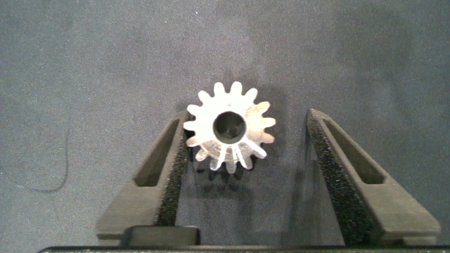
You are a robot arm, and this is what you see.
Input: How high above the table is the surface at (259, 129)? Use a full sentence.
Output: Measured up from the table, the surface at (259, 129) is at 0.031 meters.
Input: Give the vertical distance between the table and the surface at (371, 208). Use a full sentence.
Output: Relative to the table, the height of the surface at (371, 208) is 0.062 meters.
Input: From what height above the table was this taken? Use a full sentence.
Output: The camera is 0.129 meters above the table.
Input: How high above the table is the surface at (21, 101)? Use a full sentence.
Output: Measured up from the table, the surface at (21, 101) is at 0.000 meters.
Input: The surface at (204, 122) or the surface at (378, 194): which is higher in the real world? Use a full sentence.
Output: Of the surface at (204, 122) and the surface at (378, 194), the surface at (378, 194) is higher.
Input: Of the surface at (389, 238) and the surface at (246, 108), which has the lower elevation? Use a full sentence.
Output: Of the surface at (389, 238) and the surface at (246, 108), the surface at (246, 108) is lower.
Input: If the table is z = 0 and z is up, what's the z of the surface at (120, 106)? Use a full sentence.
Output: The surface at (120, 106) is 0.000 meters above the table.
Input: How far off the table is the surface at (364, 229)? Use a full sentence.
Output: Measured up from the table, the surface at (364, 229) is at 0.060 meters.
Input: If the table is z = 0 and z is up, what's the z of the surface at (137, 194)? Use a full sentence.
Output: The surface at (137, 194) is 0.057 meters above the table.
